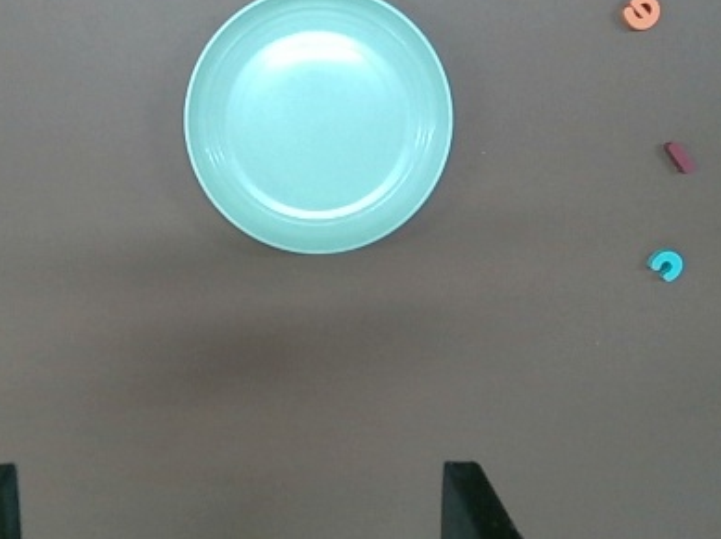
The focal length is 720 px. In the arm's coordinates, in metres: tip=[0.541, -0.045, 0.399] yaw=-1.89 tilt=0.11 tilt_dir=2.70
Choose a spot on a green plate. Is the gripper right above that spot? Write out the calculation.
Green plate: at (319, 110)
Going straight down, the gripper lands at: (271, 185)
Error right in the picture ≈ 0.037 m
Error up in the picture ≈ 0.057 m
Picture right, in the arm's axes = (cos(yaw), sin(yaw)) = (cos(-1.89), sin(-1.89)) = (-0.314, -0.949)
Picture up, in the arm's axes = (-sin(yaw), cos(yaw)) = (0.949, -0.314)
Move = error right × picture right + error up × picture up = 0.037 × (-0.314, -0.949) + 0.057 × (0.949, -0.314) = (0.042, -0.053) m
Goal = tip + move = (0.541, -0.045) + (0.042, -0.053) = (0.583, -0.098) m
Length of the move = √(0.042² + (-0.053)²) = 0.068 m
Lined up (within 0.02 m)? 0.068 ≥ 0.02, so no
